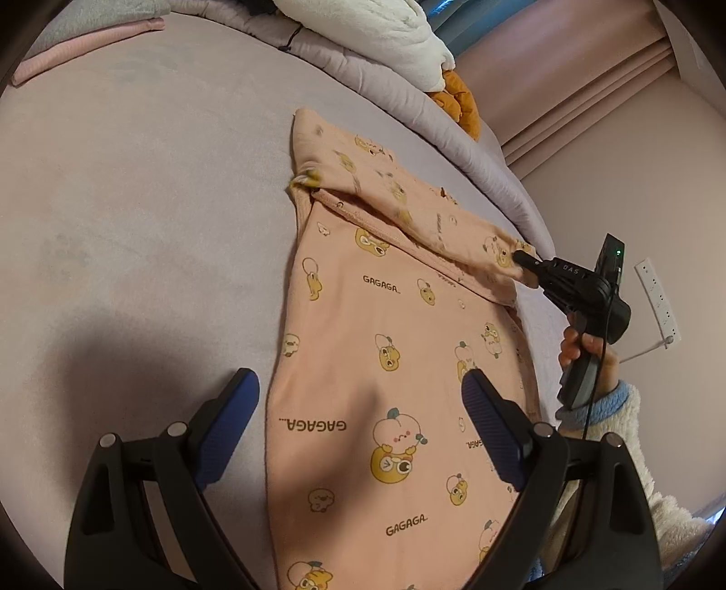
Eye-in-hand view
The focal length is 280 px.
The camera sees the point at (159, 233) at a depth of twelve centimetres.
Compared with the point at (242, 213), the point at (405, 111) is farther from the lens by thirty-three centimetres.
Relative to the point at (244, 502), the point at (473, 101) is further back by fifty-five centimetres.
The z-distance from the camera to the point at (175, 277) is eleven centimetres.
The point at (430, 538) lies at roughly thirteen centimetres from the camera.
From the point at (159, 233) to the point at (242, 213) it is six centimetres.
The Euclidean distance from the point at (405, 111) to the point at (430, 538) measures sixty-five centimetres.
